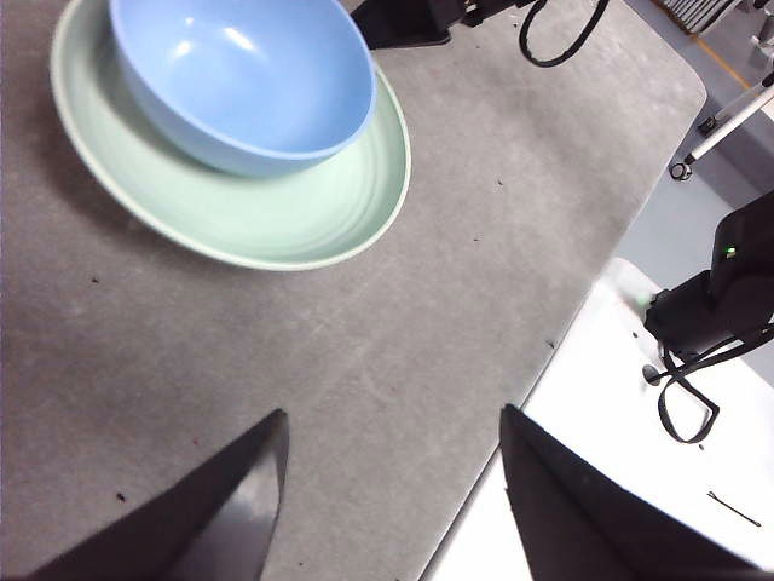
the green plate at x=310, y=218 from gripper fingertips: 28 centimetres
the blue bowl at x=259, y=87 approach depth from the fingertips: 31 centimetres
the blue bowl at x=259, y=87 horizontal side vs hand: left
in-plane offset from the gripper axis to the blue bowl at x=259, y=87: 10 centimetres to the left / 7 centimetres up
